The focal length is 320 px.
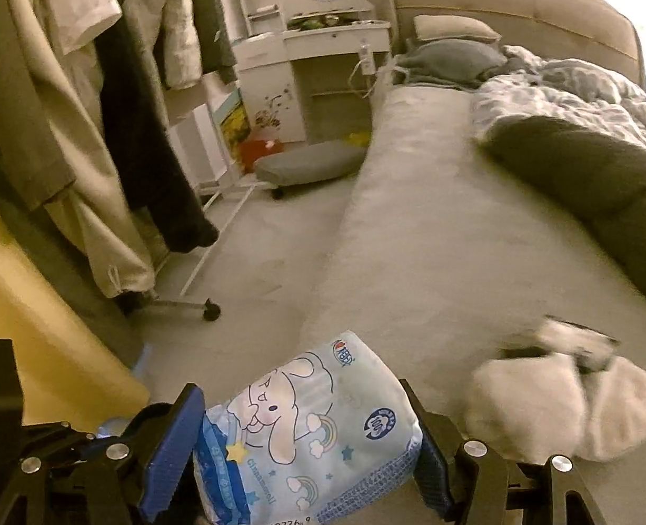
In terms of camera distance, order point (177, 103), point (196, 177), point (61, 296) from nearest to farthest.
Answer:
1. point (61, 296)
2. point (177, 103)
3. point (196, 177)

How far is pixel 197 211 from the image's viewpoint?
591mm

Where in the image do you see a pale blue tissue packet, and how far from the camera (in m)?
(311, 434), 0.093 m

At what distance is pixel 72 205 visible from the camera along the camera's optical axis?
439 mm

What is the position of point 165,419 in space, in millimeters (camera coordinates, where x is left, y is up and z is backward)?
(49, -48, -83)

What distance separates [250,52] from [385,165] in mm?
1292

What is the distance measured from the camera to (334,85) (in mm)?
1512

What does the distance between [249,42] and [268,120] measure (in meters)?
0.440

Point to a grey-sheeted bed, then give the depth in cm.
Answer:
(480,271), 25.4 cm

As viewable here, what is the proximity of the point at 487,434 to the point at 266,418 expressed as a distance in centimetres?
11.1

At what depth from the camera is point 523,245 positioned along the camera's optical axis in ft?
0.892

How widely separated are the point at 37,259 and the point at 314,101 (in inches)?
59.50

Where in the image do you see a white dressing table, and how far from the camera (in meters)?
(311, 55), 1.290 meters

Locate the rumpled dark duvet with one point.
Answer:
(639,198)

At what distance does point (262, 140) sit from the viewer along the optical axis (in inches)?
59.19

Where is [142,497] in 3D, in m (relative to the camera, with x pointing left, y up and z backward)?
(0.042, -0.055, -0.052)

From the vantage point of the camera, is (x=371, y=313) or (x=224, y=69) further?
(x=224, y=69)

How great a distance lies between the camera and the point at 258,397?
0.352 ft

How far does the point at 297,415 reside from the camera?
0.325ft

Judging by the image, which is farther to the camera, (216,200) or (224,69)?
(216,200)

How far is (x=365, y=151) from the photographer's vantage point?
1389 mm
